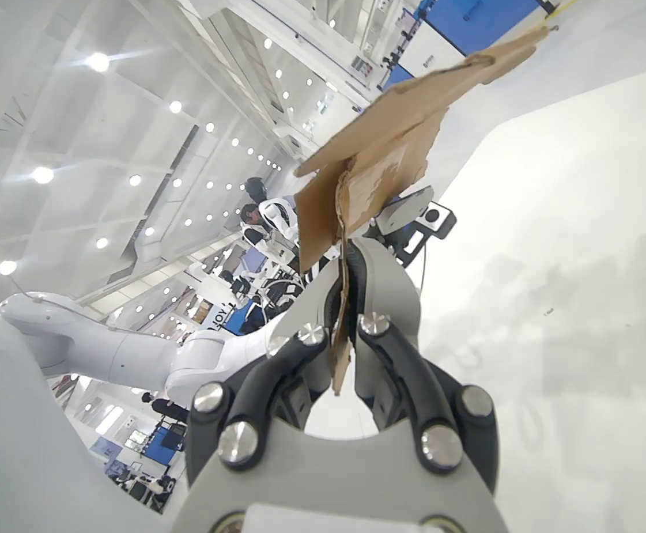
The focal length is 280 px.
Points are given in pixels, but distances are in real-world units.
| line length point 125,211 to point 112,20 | 3.1 m. |
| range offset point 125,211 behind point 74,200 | 1.0 m. |
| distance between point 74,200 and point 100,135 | 1.1 m. |
